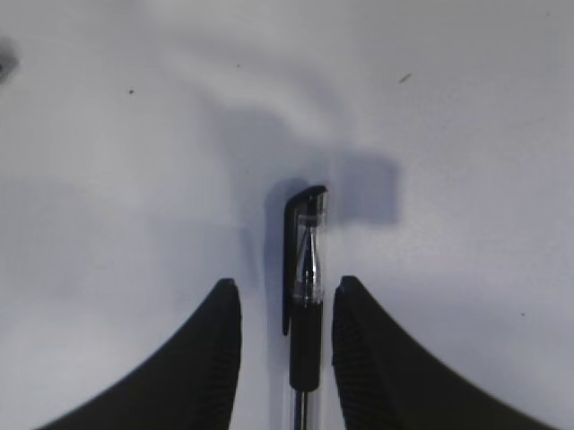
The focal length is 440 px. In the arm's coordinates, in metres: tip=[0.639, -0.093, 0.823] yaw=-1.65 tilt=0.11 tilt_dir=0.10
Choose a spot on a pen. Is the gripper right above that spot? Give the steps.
Pen: at (303, 291)
Going straight down, the gripper lands at: (284, 256)
Error right in the image ≈ 0.006 m
Error up in the image ≈ -0.012 m
Image right, in the arm's axes = (cos(yaw), sin(yaw)) = (cos(-1.65), sin(-1.65)) = (-0.079, -0.997)
Image up, in the arm's axes = (-sin(yaw), cos(yaw)) = (0.997, -0.079)
Move = error right × image right + error up × image up = 0.006 × (-0.079, -0.997) + (-0.012) × (0.997, -0.079) = (-0.012, -0.005) m
Goal = tip + move = (0.639, -0.093) + (-0.012, -0.005) = (0.627, -0.098) m
Length of the move = √((-0.012)² + (-0.005)²) = 0.013 m
Lined up (within 0.02 m)? 0.013 < 0.02, so yes
